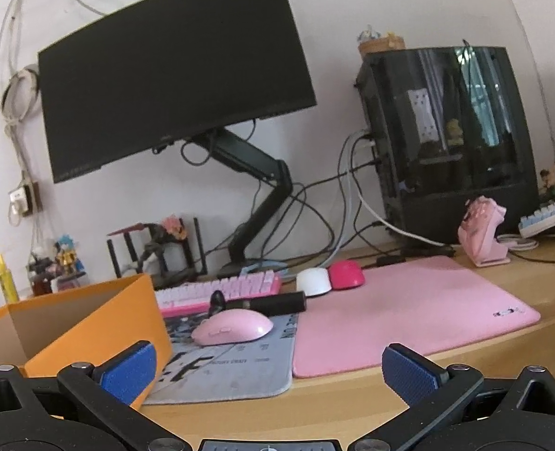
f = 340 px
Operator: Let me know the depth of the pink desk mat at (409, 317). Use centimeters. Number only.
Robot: 40
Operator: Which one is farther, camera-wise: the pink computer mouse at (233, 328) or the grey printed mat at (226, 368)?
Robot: pink computer mouse
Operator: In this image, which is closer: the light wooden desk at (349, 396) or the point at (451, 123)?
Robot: light wooden desk at (349, 396)
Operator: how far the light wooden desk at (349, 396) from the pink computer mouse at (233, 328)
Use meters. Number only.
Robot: 0.20
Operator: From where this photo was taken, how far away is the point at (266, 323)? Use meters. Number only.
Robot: 0.44
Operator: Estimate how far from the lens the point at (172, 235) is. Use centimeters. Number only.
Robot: 88
